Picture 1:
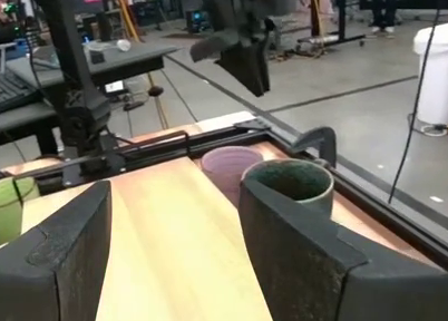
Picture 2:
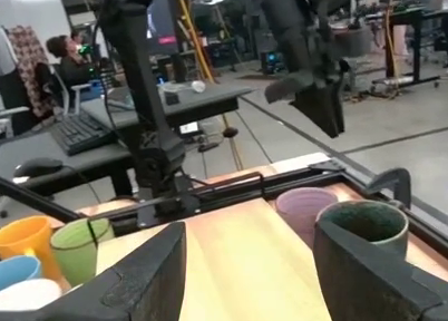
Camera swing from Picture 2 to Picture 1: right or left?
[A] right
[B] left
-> [A]
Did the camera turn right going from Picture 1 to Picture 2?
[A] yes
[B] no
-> [B]
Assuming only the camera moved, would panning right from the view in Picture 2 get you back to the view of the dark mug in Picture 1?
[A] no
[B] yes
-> [B]
